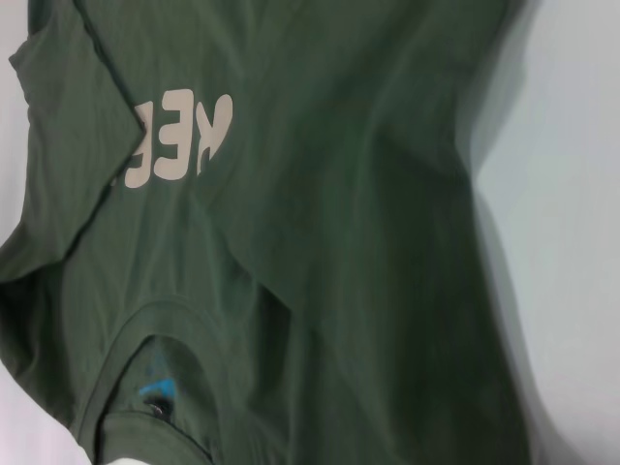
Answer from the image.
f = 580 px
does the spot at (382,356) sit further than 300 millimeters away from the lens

Nope

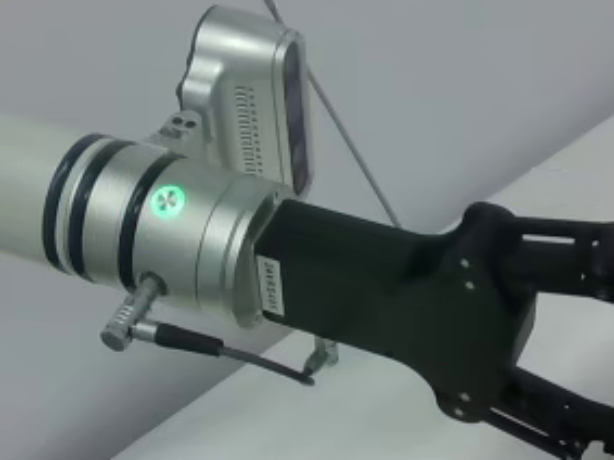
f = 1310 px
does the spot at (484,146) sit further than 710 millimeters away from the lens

Yep

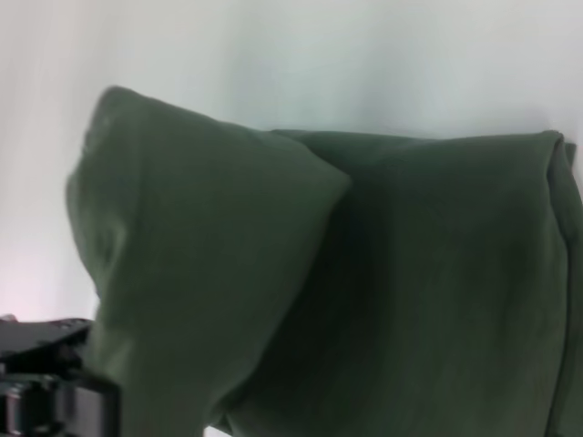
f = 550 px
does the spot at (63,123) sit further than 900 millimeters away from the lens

Nope

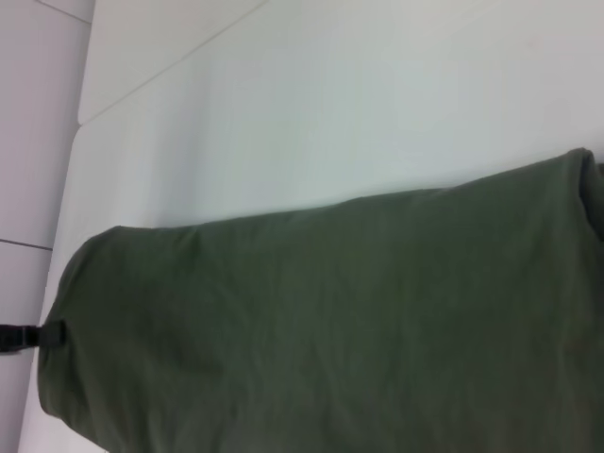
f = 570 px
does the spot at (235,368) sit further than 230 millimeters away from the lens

Yep

